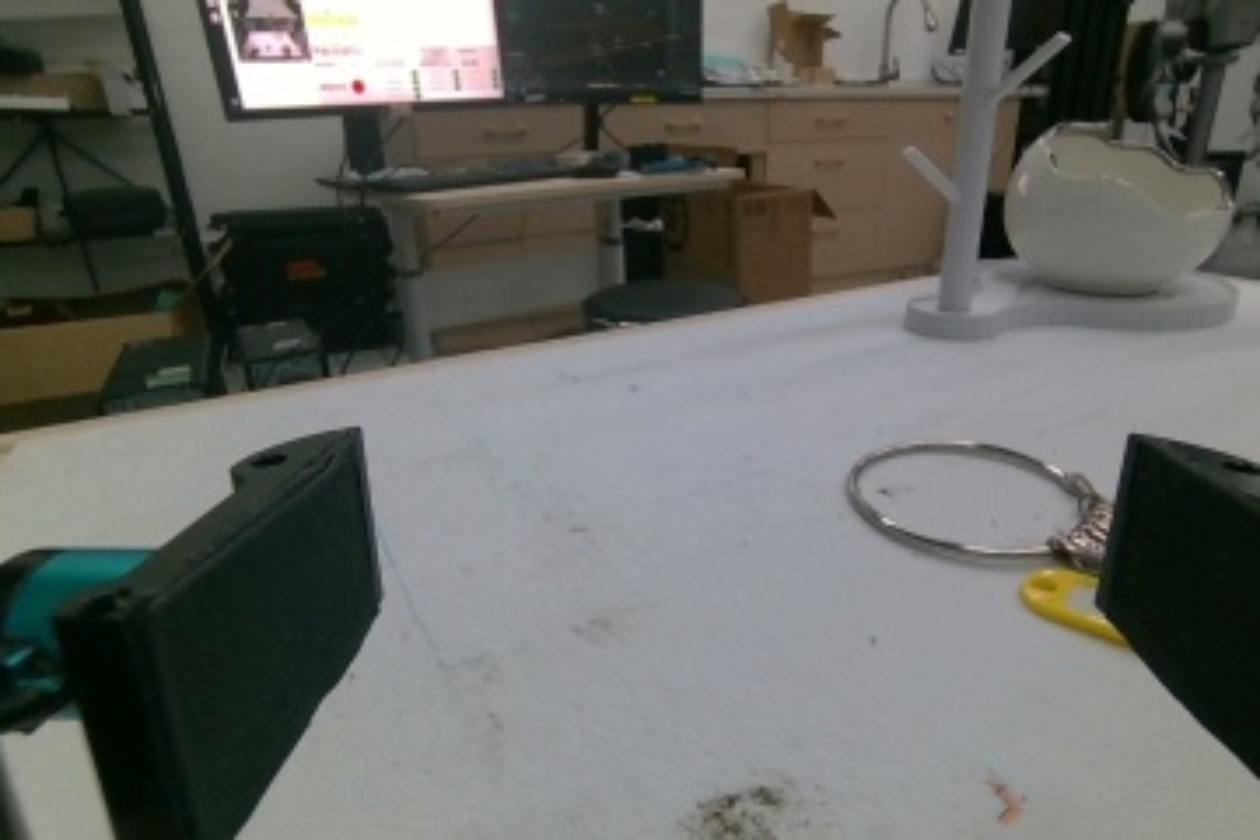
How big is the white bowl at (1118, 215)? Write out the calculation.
Actual size ≈ 12.9 cm
Edges: (1011, 180), (1206, 258)
Size in pixels = √((1206 − 1011)² + (258 − 180)²) = 210 px
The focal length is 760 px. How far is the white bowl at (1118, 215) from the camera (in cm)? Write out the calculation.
Distance = focal length × actual size / size in pixels = 760 × 12.9 / 210 = 46.7 cm
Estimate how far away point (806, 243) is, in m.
2.36
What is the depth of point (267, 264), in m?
2.44
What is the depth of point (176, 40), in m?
2.50
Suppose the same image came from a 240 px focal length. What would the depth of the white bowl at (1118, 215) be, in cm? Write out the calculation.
Distance = focal length × actual size / size in pixels = 240 × 12.9 / 210 = 14.7 cm
